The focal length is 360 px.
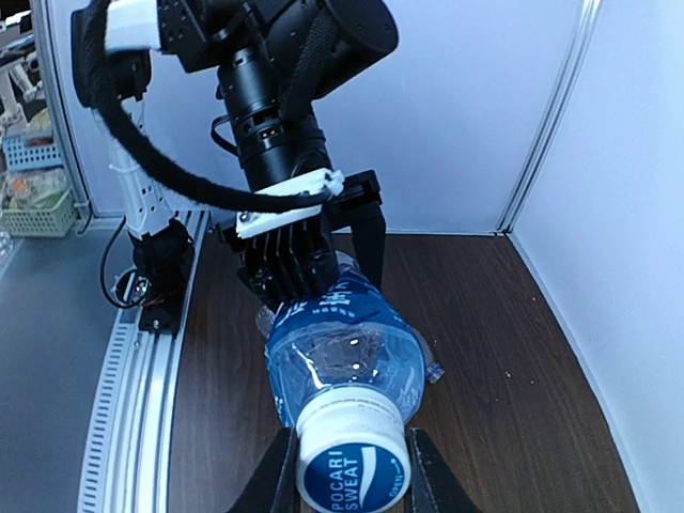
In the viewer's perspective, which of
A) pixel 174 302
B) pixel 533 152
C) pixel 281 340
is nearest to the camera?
pixel 281 340

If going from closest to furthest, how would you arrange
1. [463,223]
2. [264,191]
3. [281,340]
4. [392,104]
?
[281,340]
[264,191]
[392,104]
[463,223]

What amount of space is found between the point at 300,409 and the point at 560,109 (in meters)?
0.804

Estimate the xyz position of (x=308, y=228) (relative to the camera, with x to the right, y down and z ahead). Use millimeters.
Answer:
(-15, -10, 142)

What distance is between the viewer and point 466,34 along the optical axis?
0.547 metres

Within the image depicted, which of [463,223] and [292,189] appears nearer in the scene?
[292,189]

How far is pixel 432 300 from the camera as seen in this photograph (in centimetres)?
65.0

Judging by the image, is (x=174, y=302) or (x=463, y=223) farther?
(x=463, y=223)

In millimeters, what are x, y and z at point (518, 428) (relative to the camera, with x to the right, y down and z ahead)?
(266, 269, 474)

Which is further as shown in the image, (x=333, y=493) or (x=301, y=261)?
(x=301, y=261)

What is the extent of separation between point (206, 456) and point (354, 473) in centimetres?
42.9

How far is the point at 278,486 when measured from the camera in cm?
6.5

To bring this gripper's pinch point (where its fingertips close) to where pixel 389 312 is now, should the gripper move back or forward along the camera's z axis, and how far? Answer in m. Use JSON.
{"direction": "forward", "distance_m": 0.039}

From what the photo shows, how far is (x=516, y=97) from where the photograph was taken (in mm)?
645

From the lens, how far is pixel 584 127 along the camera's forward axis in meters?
0.593

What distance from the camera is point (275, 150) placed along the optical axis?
20.6 cm

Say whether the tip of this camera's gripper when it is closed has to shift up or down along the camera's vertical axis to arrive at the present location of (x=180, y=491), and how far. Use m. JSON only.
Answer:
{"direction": "down", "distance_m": 0.244}

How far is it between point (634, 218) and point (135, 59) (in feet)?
2.583

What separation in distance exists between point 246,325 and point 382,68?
0.493 metres

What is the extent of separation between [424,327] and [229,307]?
333 mm

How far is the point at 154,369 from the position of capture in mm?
472

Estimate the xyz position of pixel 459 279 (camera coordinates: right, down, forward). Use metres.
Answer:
(0.223, 0.050, 0.700)

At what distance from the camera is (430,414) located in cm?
48.6

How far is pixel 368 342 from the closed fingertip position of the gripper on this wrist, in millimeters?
35

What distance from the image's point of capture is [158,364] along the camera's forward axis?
1.571 feet

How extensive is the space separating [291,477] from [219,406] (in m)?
0.441

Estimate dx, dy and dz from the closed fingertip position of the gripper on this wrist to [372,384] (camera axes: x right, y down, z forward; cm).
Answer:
(0.6, -1.5, 1.4)
